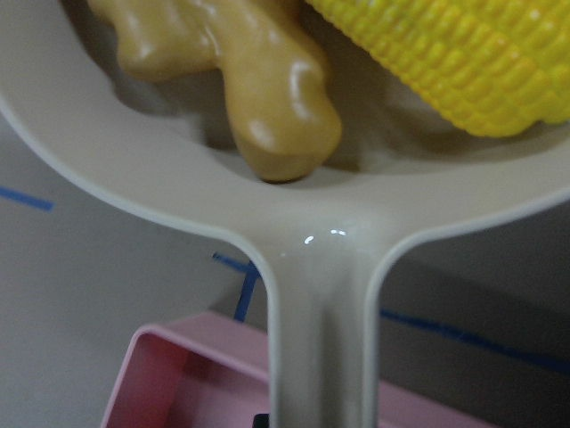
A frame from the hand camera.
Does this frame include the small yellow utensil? no
